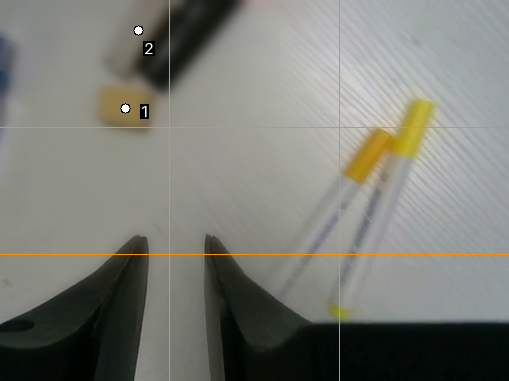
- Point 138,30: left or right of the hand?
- Going by the photo, left.
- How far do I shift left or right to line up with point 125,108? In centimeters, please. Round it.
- From here, 4cm to the left.
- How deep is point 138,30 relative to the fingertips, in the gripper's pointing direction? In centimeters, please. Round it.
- That'd be 16cm.
